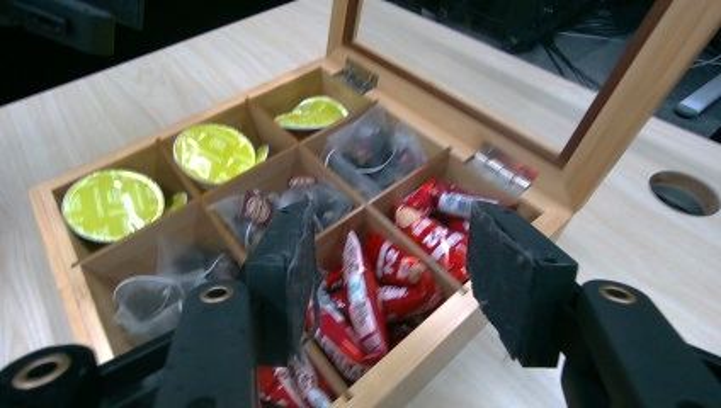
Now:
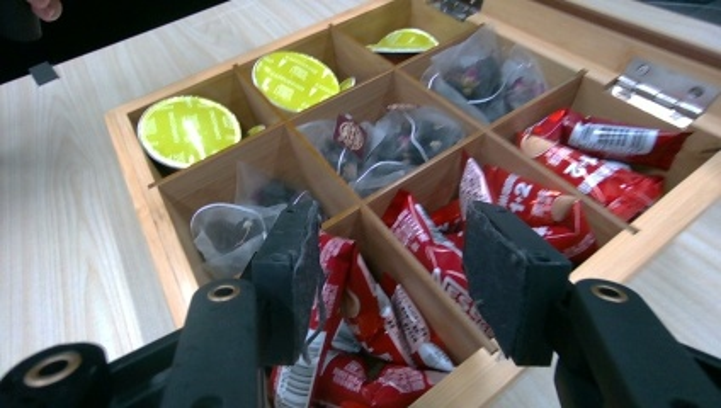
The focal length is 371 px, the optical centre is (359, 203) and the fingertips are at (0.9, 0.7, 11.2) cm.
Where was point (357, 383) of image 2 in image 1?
out of view
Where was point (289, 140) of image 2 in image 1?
[205, 212]
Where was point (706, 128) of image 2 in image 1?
[528, 201]
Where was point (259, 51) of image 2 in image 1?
[181, 124]
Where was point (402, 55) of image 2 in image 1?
[305, 131]
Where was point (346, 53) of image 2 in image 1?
[261, 124]
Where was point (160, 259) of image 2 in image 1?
[81, 336]
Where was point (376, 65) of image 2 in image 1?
[285, 138]
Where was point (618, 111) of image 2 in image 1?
[473, 182]
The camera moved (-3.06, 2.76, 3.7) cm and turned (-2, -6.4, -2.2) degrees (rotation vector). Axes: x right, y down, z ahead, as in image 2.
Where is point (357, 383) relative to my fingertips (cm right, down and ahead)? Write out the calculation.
Same point in image 1: out of view, so can't triangulate
Estimated depth ≈ 13.7 cm
Right of the camera = (x - centre x) * depth / focal length = (357 - 359) * 13.7 / 371 = -0.1 cm
Down from the camera = (y - centre y) * depth / focal length = (383 - 203) * 13.7 / 371 = 6.6 cm
From the fingertips = (right, down, depth) - fingertips = (-0.1, 6.6, 13.7) - (0.9, 0.7, 11.2) = (-1.0, 5.9, 2.5) cm
Between the fingers? no
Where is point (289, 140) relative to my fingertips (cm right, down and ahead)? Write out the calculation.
Same point in image 1: (205, 212)
Lens distortion: small
Corrected for the turn = (205, 212) rotated by (2, 6.4, 2.2) degrees = (252, 194)
Shift in y = 194 - 140 = 54 px
Pixels from centre = 194 - 203 = -9 px
Depth = (focal length * move down - pixels from centre * move ahead) / shift = (371 * 2.76 - (-9) * 3.7) / 54 = (1023.96 - (-33.3)) / 54 = 1057.26 / 54 = 19.6 cm
Right of the camera = (x - centre x) * depth / focal length = (289 - 359) * 19.6 / 371 = -3.7 cm
Down from the camera = (y - centre y) * depth / focal length = (140 - 203) * 19.6 / 371 = -3.3 cm
From the fingertips = (right, down, depth) - fingertips = (-3.7, -3.3, 19.6) - (0.9, 0.7, 11.2) = (-4.6, -4.0, 8.4) cm
Between the fingers? no
